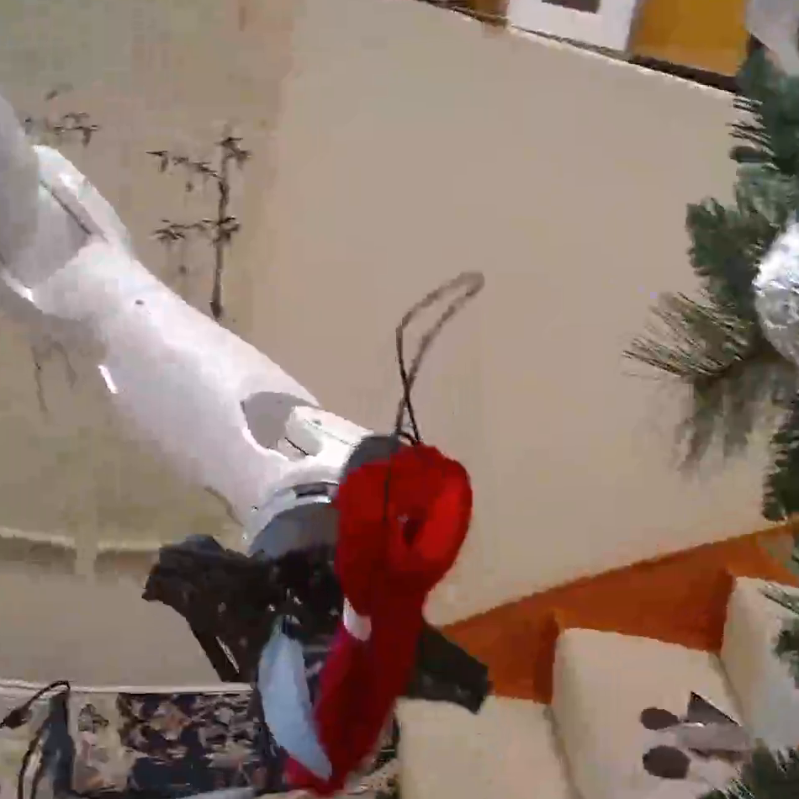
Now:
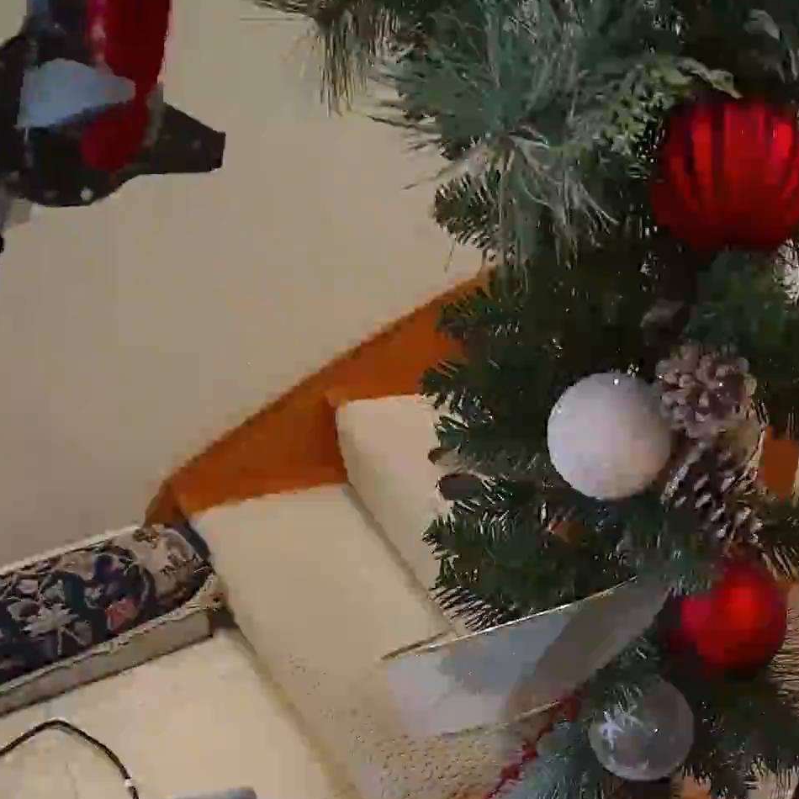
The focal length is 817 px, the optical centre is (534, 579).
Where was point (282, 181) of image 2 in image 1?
[581, 426]
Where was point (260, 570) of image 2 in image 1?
[442, 779]
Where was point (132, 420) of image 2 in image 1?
hidden
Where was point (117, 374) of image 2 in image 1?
hidden
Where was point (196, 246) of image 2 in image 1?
[479, 451]
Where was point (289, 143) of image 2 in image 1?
[591, 379]
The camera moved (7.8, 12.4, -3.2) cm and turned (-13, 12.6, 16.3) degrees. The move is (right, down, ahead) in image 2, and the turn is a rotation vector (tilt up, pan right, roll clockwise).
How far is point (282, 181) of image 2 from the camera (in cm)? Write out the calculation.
Match in image 1: (581, 426)
Lens distortion: too large to triangulate
Depth by eye ≈ 158.9 cm
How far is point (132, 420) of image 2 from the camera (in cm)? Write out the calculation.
Match in image 1: hidden, so can't triangulate
Depth by eye ≈ 165.1 cm
